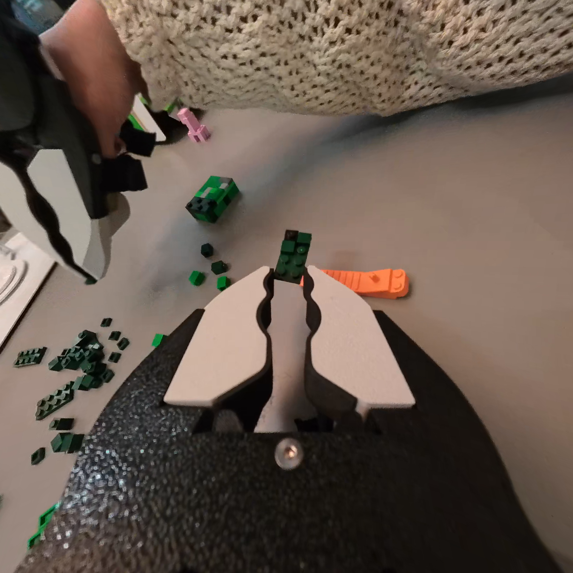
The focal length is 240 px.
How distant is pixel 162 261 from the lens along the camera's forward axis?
0.245 metres

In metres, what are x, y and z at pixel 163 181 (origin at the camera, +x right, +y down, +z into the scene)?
(-0.168, -0.143, 0.329)

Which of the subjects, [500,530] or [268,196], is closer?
[500,530]

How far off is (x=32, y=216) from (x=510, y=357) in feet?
0.972

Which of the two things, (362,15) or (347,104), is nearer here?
(362,15)

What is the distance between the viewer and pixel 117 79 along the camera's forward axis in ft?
0.510

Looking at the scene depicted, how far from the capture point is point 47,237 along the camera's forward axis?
0.168 m

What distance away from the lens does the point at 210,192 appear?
249 millimetres

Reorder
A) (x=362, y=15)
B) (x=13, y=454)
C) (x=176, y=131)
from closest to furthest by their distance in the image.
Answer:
(x=362, y=15) → (x=13, y=454) → (x=176, y=131)

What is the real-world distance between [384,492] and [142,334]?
214 mm

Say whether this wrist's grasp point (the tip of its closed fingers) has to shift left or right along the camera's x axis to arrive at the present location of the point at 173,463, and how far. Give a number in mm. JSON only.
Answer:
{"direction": "left", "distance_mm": 23}

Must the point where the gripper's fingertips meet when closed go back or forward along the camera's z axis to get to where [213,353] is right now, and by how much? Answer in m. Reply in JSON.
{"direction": "back", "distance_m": 0.068}

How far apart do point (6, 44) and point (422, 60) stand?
25.1 centimetres

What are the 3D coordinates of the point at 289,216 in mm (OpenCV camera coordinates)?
(3, -63, 219)

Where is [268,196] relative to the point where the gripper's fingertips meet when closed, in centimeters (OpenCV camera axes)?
(-1.9, -8.1, 9.8)

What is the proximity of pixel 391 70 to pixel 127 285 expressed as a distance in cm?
29.8

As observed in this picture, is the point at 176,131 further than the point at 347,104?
Yes

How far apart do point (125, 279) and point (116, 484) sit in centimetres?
24.6

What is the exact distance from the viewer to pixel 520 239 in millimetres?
146

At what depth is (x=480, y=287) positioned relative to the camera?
5.50 inches

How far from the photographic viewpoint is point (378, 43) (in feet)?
0.528

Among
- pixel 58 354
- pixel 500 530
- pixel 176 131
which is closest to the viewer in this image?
pixel 500 530

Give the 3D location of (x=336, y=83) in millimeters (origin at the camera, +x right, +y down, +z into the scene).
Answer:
(37, -151, 179)

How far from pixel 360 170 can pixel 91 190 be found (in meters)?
0.206

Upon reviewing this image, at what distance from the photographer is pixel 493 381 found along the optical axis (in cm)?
11.8

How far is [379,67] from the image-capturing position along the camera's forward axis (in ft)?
0.565

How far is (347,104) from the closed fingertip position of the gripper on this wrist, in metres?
0.160
